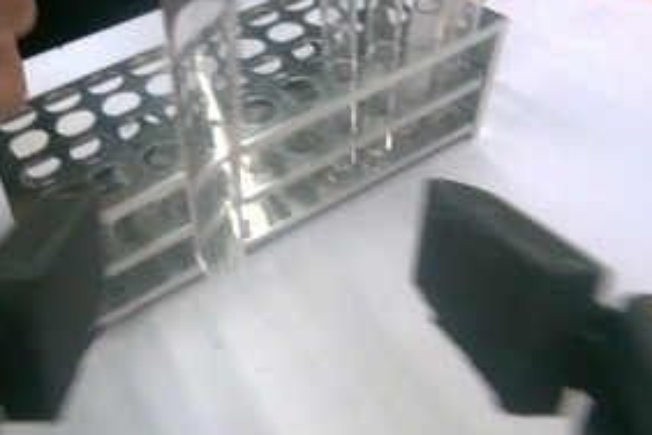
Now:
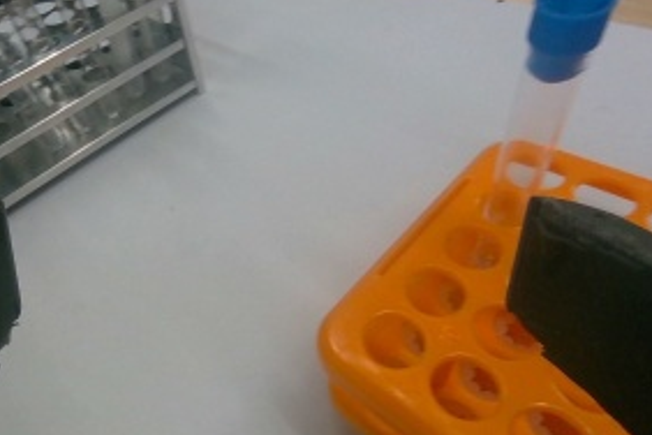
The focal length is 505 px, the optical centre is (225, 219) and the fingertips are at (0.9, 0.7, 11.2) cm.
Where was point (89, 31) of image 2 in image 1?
[399, 61]
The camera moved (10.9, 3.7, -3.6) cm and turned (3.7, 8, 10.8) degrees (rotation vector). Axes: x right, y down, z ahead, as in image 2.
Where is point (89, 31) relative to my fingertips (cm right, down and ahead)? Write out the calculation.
In image 1: (399, 61)
Lens distortion: small
With the camera's turn undone = (399, 61) rotated by (-3.7, -8, -10.8) degrees = (294, 79)
Shift in x = 294 - 89 = 205 px
Pixels from centre = 294 - 225 = 69 px
Depth = (focal length * move right - pixels from centre * move ahead) / shift = (505 * 10.9 - 69 * (-3.6)) / 205 = (5504.5 - (-248.4)) / 205 = 5752.9 / 205 = 28.1 cm
Right of the camera = (x - centre x) * depth / focal length = (89 - 225) * 28.1 / 505 = -7.6 cm
Down from the camera = (y - centre y) * depth / focal length = (31 - 219) * 28.1 / 505 = -10.5 cm
From the fingertips = (right, down, depth) - fingertips = (-7.6, -10.5, 28.1) - (0.9, 0.7, 11.2) = (-8.5, -11.2, 16.9) cm
Is that point where the fingertips would close? no
